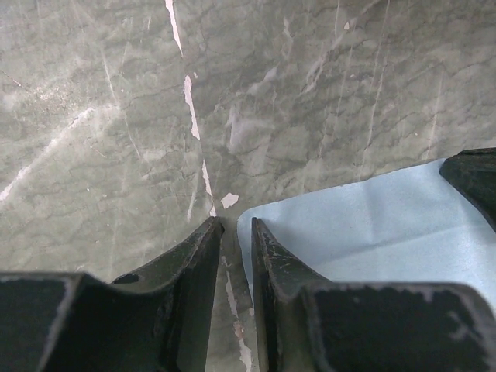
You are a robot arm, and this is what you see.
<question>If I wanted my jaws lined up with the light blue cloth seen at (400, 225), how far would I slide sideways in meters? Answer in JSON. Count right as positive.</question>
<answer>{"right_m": 0.081}</answer>
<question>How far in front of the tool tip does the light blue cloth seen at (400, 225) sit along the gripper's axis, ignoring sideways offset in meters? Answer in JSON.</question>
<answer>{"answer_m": 0.009}</answer>
